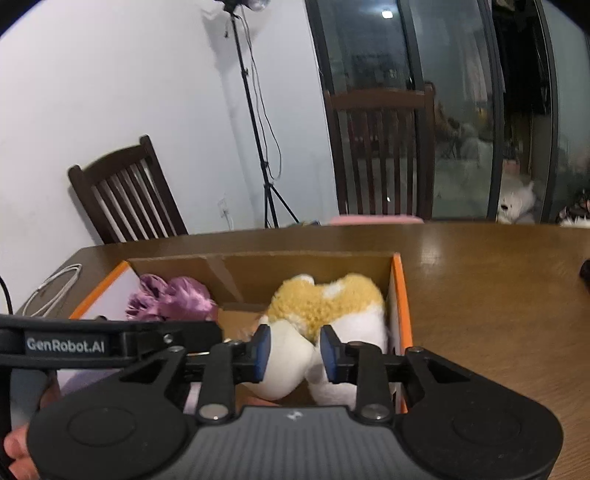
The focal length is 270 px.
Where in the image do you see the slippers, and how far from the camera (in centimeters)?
(173, 299), 25.2 centimeters

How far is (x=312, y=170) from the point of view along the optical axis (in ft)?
5.479

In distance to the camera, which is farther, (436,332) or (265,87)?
(265,87)

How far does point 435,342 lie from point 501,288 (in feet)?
0.399

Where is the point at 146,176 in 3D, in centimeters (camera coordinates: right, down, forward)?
(-54.5, -32.8, 85.0)

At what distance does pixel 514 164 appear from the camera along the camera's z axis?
211.7cm

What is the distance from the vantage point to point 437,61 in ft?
3.835

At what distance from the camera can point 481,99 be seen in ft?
4.016

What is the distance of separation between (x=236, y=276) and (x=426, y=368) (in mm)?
237

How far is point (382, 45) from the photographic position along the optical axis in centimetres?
120.1

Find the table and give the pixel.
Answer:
(479, 295)

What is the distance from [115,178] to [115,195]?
0.206 feet

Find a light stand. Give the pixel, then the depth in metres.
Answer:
[254,122], 1.367 metres

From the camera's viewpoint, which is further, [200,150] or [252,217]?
[252,217]

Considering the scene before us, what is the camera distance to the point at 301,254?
0.835ft

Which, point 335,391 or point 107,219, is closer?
point 335,391

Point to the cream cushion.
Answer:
(284,365)

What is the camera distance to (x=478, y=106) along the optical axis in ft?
4.147

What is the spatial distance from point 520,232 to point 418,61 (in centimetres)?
148.3

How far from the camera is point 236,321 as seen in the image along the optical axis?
11.35 inches

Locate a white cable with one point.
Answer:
(52, 287)

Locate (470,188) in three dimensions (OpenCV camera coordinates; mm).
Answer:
(1248, -564, 1616)
